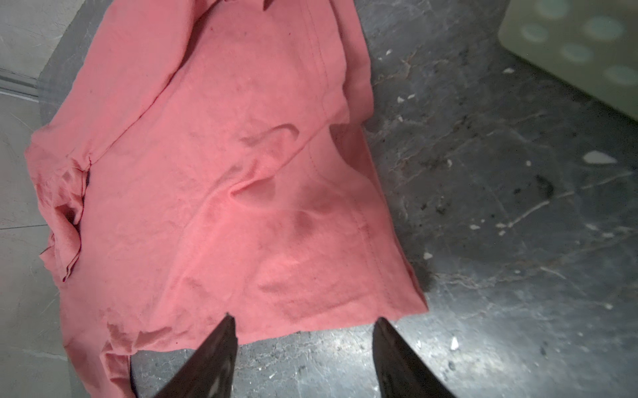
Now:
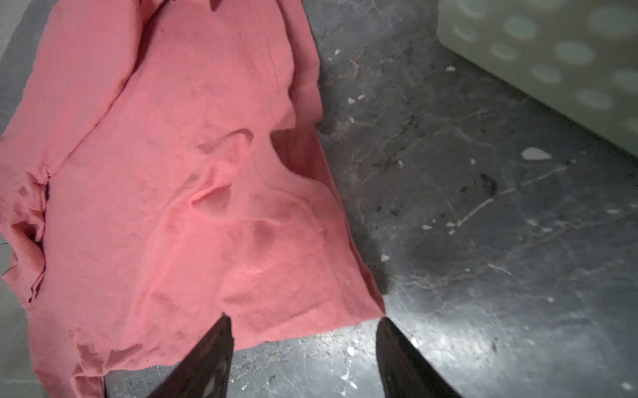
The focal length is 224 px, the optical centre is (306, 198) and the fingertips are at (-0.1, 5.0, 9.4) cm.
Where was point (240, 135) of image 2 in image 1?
[285, 130]
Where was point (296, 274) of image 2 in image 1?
[335, 266]
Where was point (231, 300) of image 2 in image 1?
[267, 288]
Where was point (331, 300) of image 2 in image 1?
[371, 293]
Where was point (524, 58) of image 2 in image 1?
[599, 59]
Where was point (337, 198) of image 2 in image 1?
[381, 194]
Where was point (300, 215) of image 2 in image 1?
[341, 209]
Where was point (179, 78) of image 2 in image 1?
[225, 75]
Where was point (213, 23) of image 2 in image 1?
[263, 22]
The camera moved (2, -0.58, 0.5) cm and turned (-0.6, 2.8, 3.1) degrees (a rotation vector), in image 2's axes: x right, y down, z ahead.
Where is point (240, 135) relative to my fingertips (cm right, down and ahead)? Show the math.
Match in image 1: (285, 130)
Lens distortion: small
With the camera's turn undone = (285, 130) rotated by (0.6, -2.8, -3.1) degrees = (270, 129)
Parallax in x = 270 - 240 = 30 px
Pixels from centre = 270 - 306 = -36 px
Depth = (focal length × move right - pixels from centre × move ahead) / parallax = (224 × 2 - (-36) × 0.5) / 30 = (448 - (-18)) / 30 = 466 / 30 = 15.5 cm
Right of the camera ≈ -4.5 cm
Down from the camera ≈ -4.1 cm
From the fingertips = (right, down, depth) - fingertips = (-4.5, -4.1, 15.5) - (-0.1, 5.0, 9.4) = (-4.4, -9.1, 6.1) cm
Between the fingers? no
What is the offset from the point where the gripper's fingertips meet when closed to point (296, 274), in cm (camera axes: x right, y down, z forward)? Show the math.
Match in image 1: (335, 266)
Lens distortion: small
With the camera's turn undone = (335, 266) rotated by (0.6, -2.8, -3.1) degrees = (327, 262)
Parallax in x = 327 - 296 = 31 px
Pixels from centre = 327 - 306 = 21 px
Depth = (focal length × move right - pixels from centre × move ahead) / parallax = (224 × 2 - 21 × 0.5) / 31 = (448 - 10.5) / 31 = 437.5 / 31 = 14.1 cm
Right of the camera ≈ -0.6 cm
Down from the camera ≈ 4.5 cm
From the fingertips = (right, down, depth) - fingertips = (-0.6, 4.5, 14.1) - (-0.1, 5.0, 9.4) = (-0.5, -0.5, 4.7) cm
Between the fingers? no
